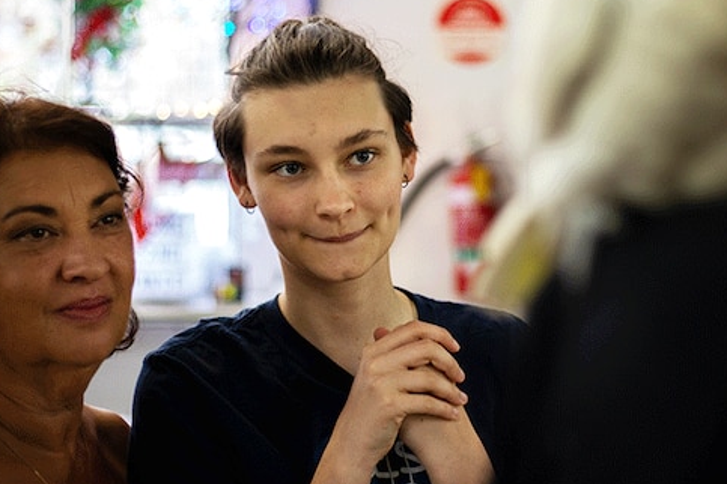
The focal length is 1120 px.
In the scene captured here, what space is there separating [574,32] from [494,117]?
4.08 metres

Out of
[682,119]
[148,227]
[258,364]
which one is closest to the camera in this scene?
[682,119]

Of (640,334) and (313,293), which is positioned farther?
(313,293)

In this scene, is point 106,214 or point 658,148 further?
point 106,214

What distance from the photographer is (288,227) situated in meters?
1.66

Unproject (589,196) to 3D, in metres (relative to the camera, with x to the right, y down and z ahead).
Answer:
(0.13, -0.03, 0.64)

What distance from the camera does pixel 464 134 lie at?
458 cm

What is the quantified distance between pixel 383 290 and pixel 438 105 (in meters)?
2.92

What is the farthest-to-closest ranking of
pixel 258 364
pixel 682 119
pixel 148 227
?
1. pixel 148 227
2. pixel 258 364
3. pixel 682 119

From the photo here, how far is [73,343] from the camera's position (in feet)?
5.67

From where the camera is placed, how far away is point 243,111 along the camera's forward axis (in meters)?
1.72

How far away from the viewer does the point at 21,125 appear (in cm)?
179

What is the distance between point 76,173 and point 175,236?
2698 mm

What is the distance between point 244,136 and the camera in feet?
5.64

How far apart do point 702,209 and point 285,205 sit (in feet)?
3.53

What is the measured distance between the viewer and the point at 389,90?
1787 millimetres

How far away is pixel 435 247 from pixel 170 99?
4.06 ft

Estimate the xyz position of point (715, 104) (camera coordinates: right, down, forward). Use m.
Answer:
(0.19, -0.08, 0.61)

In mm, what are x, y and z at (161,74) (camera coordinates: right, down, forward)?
(-822, -686, 4607)

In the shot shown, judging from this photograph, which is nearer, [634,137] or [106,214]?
[634,137]

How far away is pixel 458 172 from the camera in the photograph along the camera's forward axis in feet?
14.7

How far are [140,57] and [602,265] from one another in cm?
415

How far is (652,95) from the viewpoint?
0.61 metres
